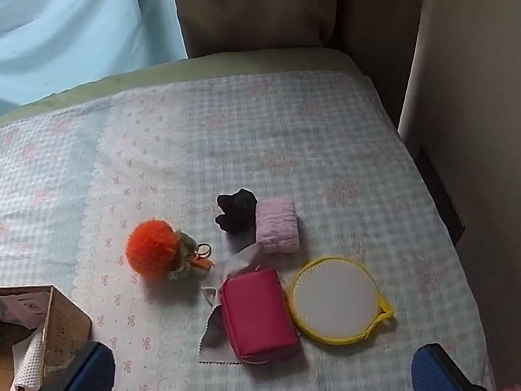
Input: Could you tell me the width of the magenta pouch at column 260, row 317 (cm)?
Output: 7.4 centimetres.
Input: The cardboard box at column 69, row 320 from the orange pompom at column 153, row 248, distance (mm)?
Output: 139 millimetres.
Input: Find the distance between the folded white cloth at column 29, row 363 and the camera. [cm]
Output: 35.0 centimetres.
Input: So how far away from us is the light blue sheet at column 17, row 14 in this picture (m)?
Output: 0.689 metres.
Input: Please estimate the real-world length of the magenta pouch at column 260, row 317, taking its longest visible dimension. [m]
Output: 0.104 metres.
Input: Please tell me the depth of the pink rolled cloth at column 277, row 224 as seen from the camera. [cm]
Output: 43.6 centimetres.
